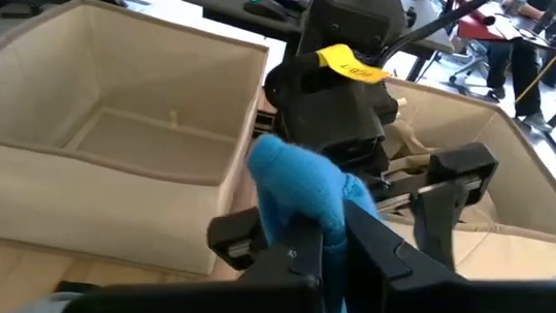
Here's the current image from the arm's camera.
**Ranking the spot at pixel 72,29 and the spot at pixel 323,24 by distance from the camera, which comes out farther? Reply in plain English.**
The spot at pixel 72,29 is further.

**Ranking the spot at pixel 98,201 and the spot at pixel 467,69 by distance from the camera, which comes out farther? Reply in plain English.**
The spot at pixel 467,69 is further.

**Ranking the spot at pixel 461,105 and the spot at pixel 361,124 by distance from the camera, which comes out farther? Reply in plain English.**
The spot at pixel 461,105 is further.

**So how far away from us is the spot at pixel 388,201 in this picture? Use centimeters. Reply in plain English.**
Roughly 20.5 centimeters from the viewpoint.

